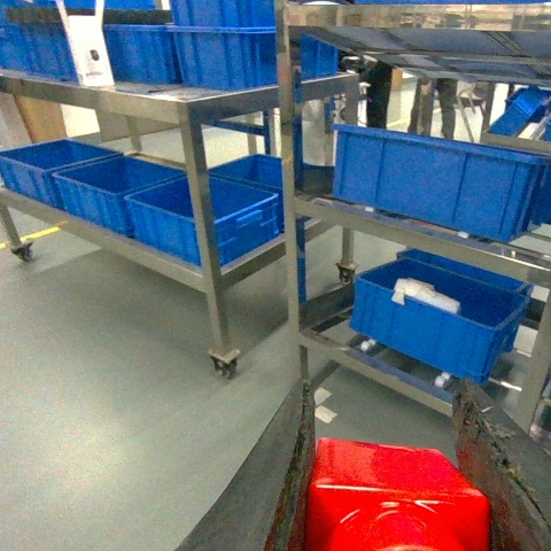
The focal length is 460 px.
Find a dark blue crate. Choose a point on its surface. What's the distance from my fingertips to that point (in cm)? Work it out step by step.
Where the fingertips would meet: at (381, 391), depth ≈ 10.1 cm
Dark blue crate: at (463, 343), depth ≈ 115.9 cm
Ahead = object depth − fingertip depth = 115.9 − 10.1 = 105.8 cm
Right of the fingertips ≈ 29.9 cm
Down from the fingertips ≈ 12.1 cm
Total distance = √(ahead² + right² + down²) = √(105.8² + 29.9² + 12.1²) = 110.6 cm
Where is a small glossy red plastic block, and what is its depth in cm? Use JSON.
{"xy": [378, 496], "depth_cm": 7.6}
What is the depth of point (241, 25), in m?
1.298
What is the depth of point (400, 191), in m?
1.030
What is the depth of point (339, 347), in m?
1.296
